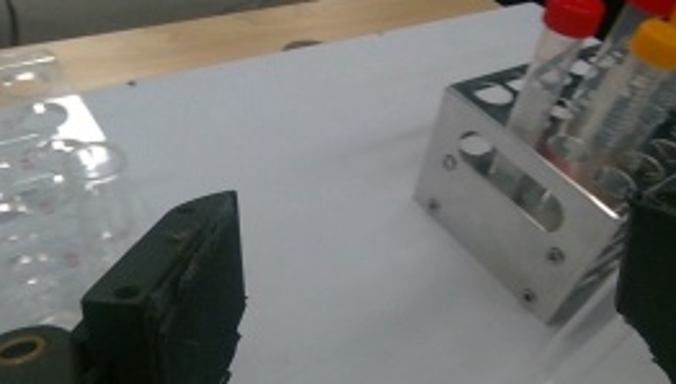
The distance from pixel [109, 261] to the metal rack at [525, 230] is 17.6 cm.
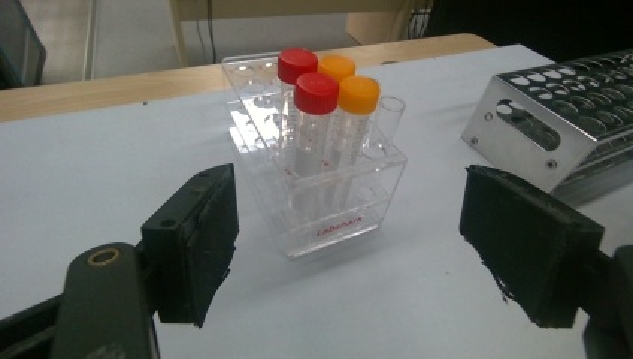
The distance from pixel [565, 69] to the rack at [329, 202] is 30.2 cm.
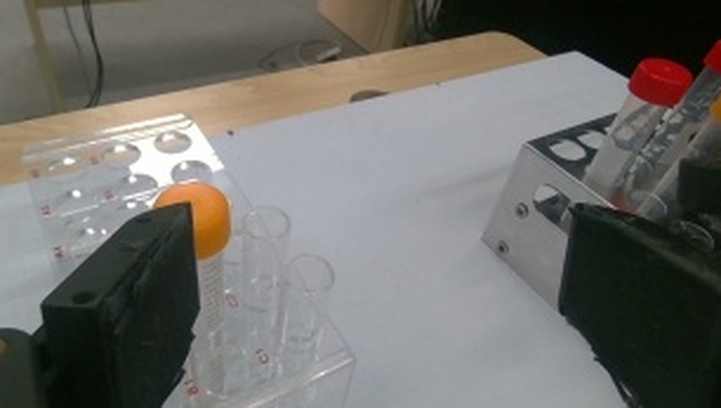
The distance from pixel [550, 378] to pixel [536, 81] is 32.6 cm.
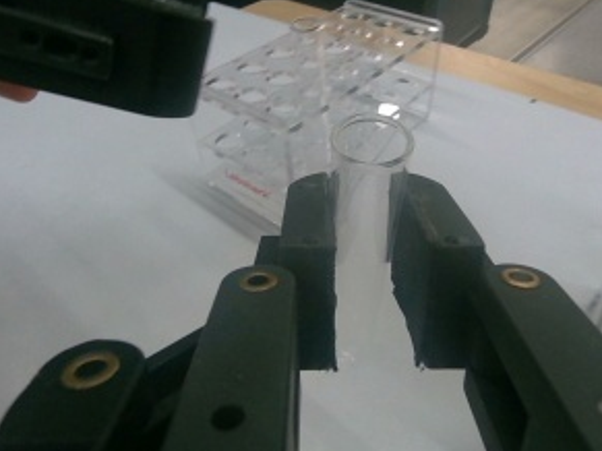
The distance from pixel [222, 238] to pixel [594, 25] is 258.1 cm.
